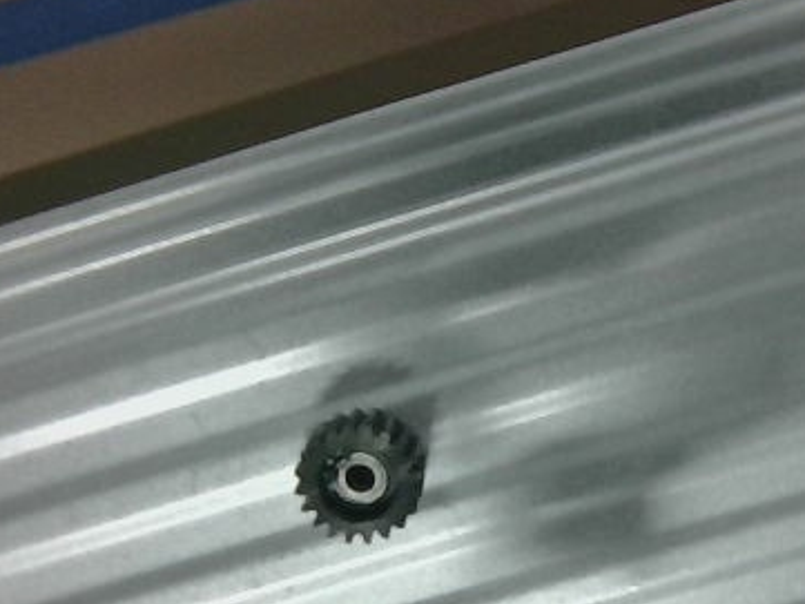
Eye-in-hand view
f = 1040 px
Input: Gust hitting the ribbed metal tray at (786, 306) on its outward-facing side: would it move right or left in the photo?
Output: left
Input: Rotate the picture 90 degrees clockwise: which edge, top or bottom, is the ribbed metal tray at (786, 306) now closer to?
Output: bottom
